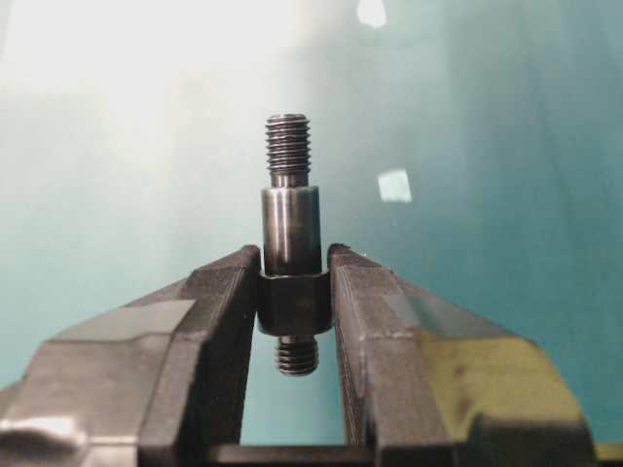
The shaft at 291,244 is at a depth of 156mm.
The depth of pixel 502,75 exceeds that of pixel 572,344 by 36mm.
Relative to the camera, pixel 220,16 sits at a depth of 284mm.
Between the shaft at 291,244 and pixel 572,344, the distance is 123mm.
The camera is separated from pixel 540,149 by 245mm.
